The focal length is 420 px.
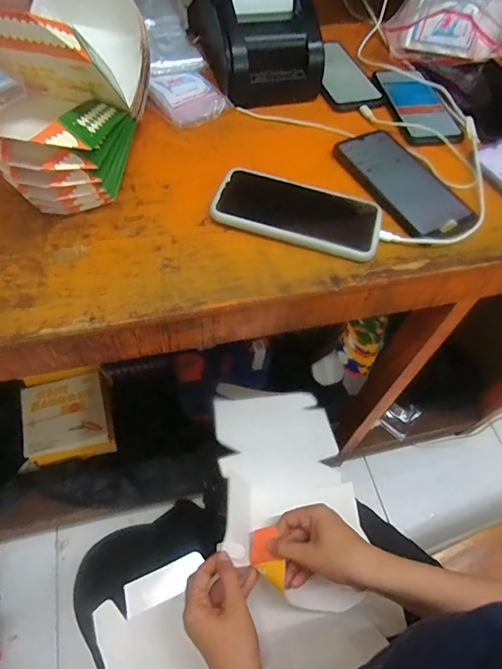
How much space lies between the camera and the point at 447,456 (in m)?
1.170

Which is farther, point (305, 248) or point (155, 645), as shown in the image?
point (155, 645)

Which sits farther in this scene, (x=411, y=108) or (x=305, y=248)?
(x=411, y=108)

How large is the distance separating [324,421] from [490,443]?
814 millimetres

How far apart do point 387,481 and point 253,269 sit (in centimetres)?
94.8

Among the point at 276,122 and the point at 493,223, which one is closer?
the point at 493,223

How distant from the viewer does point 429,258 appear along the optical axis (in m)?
0.429

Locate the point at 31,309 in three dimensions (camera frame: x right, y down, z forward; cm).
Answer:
(-19.2, -2.2, 36.9)

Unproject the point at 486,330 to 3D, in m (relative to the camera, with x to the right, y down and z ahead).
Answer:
(0.617, -0.010, 1.108)

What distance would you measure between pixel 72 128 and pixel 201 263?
0.162 m

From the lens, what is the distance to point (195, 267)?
405 millimetres

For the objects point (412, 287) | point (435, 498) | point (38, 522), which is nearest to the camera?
point (412, 287)

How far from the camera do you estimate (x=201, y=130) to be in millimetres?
521

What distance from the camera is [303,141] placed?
52.8cm

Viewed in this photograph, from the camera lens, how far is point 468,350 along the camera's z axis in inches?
46.03

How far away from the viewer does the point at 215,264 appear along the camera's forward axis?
0.407 metres

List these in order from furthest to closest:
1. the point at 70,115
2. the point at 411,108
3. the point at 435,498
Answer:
the point at 435,498
the point at 411,108
the point at 70,115

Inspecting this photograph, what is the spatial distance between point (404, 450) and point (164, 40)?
1087 millimetres

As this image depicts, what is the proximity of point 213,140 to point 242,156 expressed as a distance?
0.043 m

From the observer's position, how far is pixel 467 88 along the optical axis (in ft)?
2.196

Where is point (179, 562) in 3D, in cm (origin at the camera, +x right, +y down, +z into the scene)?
(-8.7, 27.5, 51.0)

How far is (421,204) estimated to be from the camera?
18.16 inches

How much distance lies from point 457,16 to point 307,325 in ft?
1.730
